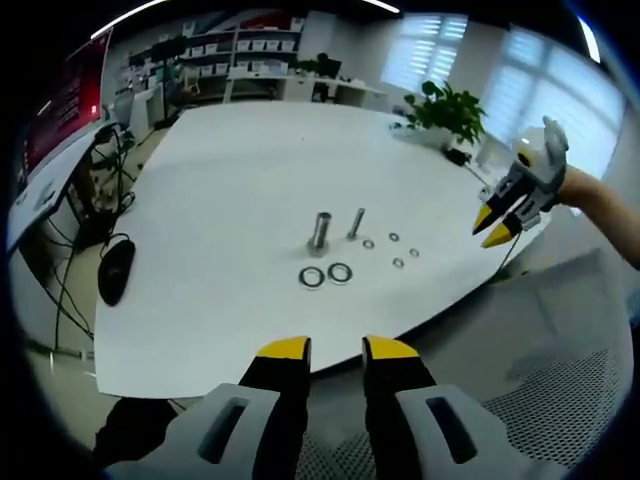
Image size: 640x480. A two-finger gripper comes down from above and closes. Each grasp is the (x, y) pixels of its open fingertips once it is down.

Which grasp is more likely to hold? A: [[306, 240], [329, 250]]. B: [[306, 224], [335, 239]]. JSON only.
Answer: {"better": "B", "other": "misses"}

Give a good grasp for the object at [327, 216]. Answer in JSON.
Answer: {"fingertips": [[308, 229], [333, 234]]}

